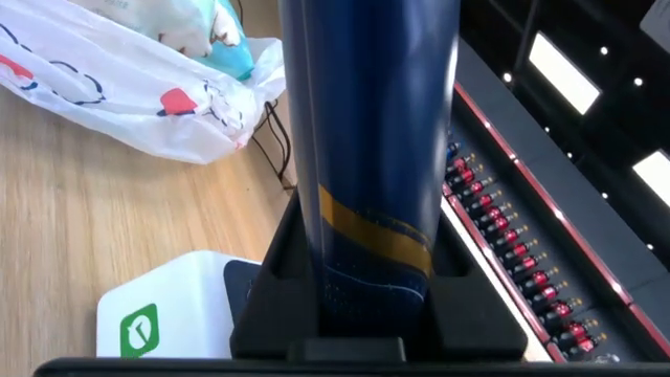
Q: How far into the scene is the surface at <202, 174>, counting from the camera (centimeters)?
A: Around 31.0 centimeters.
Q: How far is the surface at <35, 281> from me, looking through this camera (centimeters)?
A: About 14.1 centimeters.
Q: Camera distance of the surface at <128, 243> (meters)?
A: It's roughly 0.191 meters from the lens.
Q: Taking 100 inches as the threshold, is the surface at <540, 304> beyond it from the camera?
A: No.
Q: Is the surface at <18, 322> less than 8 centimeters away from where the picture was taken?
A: No.
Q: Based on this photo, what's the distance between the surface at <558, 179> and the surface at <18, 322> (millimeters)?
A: Around 2224 millimeters.
